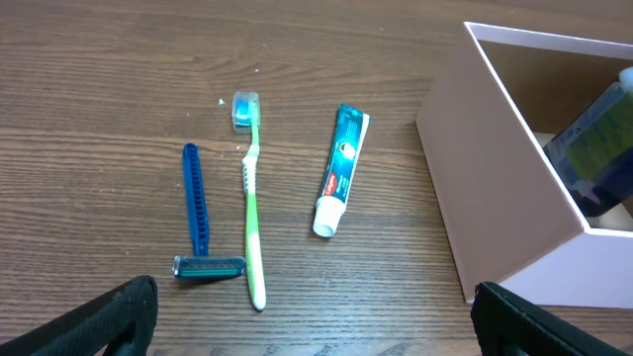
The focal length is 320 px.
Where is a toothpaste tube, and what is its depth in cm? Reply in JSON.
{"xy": [352, 124], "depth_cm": 29.3}
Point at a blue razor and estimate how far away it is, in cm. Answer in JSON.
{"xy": [194, 267], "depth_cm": 18.6}
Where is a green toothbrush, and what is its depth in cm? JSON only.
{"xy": [247, 122], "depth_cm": 27.9}
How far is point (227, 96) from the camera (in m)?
0.310
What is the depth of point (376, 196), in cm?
26.2
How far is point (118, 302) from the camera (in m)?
0.077
